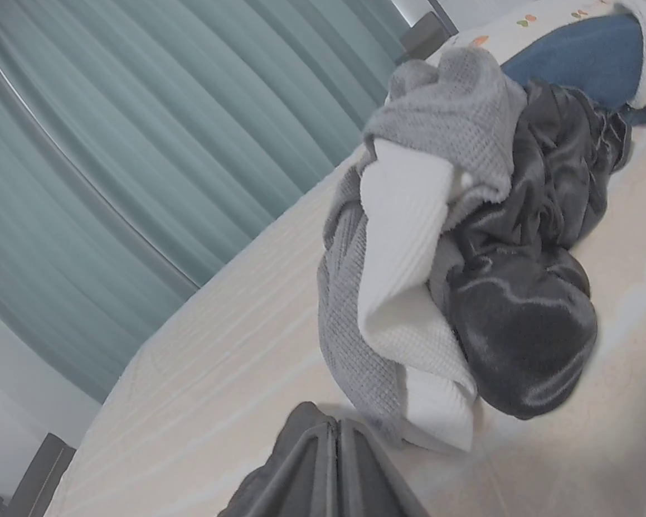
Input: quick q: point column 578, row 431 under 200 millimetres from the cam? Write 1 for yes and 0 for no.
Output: 1
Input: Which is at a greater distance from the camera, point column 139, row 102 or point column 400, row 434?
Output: Point column 139, row 102, by depth.
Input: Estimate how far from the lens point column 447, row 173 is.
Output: Maybe 116 millimetres.
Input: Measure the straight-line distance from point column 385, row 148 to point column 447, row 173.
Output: Just about 37 millimetres.
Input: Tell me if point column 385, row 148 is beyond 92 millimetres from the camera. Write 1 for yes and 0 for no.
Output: 1
